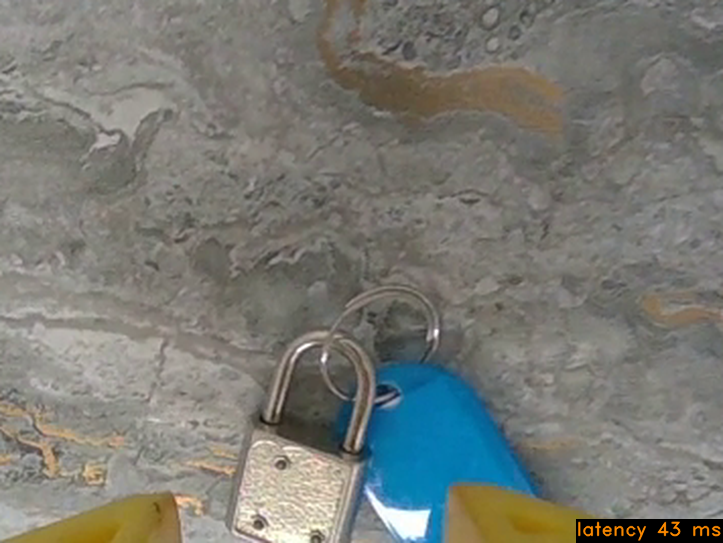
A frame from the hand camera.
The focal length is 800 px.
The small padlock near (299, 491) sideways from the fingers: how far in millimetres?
2 millimetres left.
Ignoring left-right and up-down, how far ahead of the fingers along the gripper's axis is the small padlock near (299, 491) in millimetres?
About 16 millimetres.
